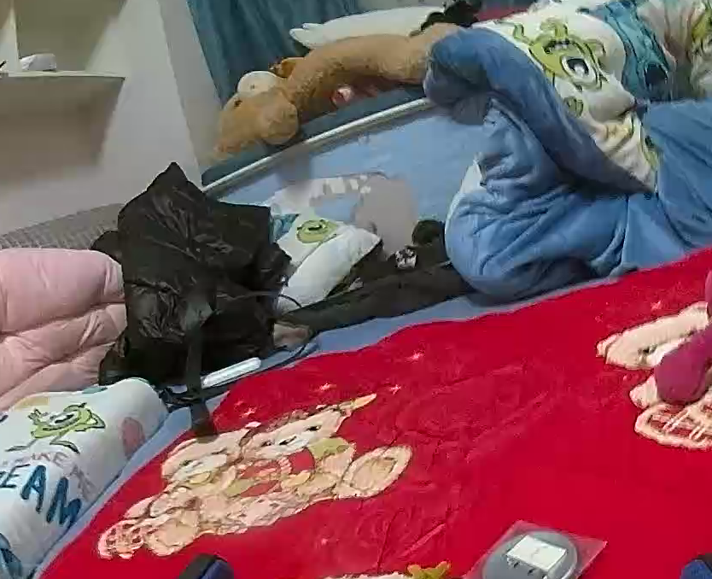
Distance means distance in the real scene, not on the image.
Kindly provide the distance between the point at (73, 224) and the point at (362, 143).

3.1 ft

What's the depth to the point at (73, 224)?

5.0 ft

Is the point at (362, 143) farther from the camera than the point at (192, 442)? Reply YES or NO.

YES

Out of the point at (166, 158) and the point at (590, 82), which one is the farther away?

The point at (166, 158)

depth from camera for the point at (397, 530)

1.1 ft

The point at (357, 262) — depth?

4.6 ft

